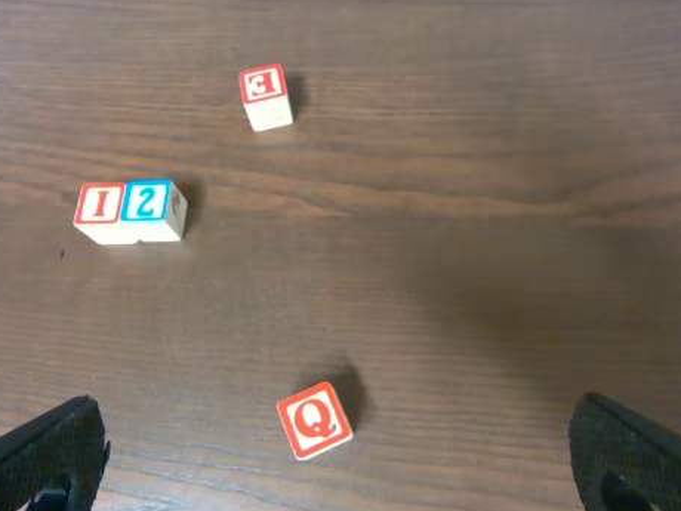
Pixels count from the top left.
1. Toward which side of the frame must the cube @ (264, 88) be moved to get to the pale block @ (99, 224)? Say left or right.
left
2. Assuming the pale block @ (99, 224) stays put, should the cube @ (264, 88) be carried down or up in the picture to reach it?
down
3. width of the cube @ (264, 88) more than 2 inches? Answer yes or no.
no
